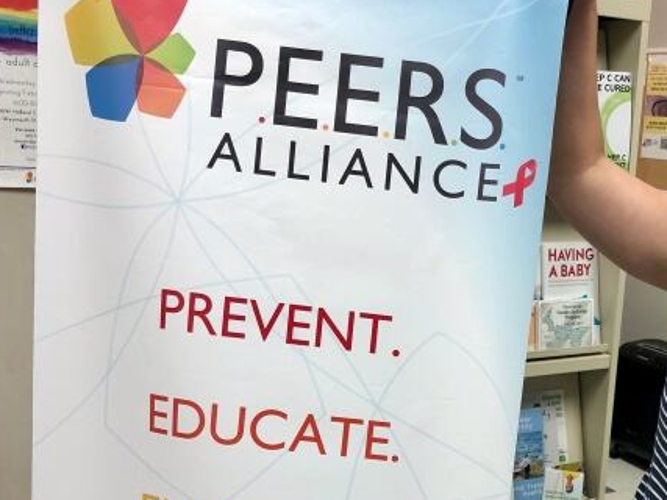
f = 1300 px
In terms of distance to the camera, which is greater: the bookshelf located at x=594, y=438 or the black plastic box located at x=638, y=399?
a) the bookshelf b) the black plastic box
b
